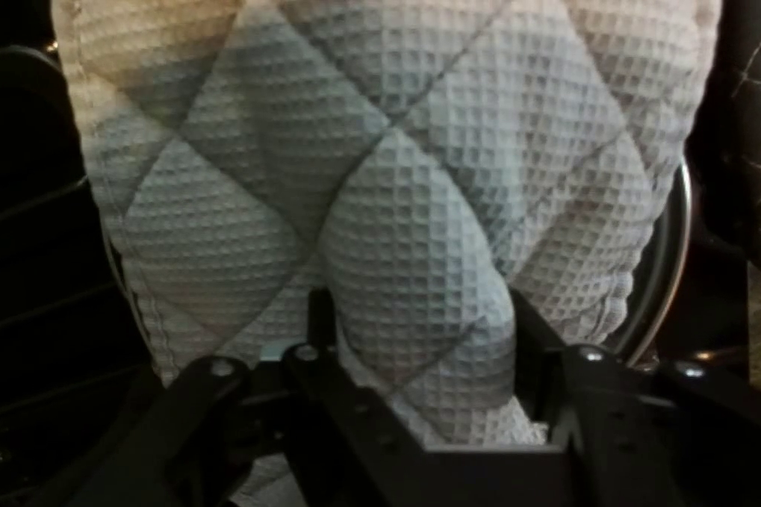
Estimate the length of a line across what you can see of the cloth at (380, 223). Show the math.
Real size ≈ 15.2 cm
Opposite edges: (104, 223), (651, 223)
Size in pixels = 651 - 104 = 547 px
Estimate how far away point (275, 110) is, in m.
0.128
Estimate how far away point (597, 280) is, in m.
0.157
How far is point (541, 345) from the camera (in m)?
0.135
